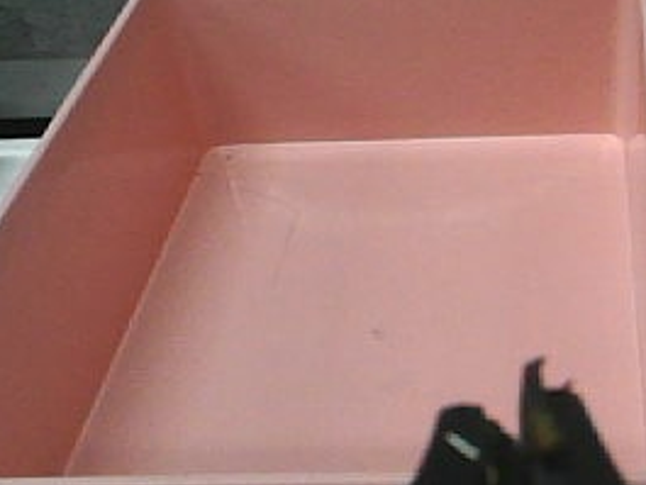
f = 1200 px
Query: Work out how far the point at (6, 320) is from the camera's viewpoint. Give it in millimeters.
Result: Depth: 444mm.
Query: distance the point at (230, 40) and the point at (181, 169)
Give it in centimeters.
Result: Estimated: 6.8cm.
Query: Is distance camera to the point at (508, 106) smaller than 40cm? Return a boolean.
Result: false
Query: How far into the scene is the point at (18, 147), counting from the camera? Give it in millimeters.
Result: 678mm or so.
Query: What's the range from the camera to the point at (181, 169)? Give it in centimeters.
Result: Around 60.7cm.
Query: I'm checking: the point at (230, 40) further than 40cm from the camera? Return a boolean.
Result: true
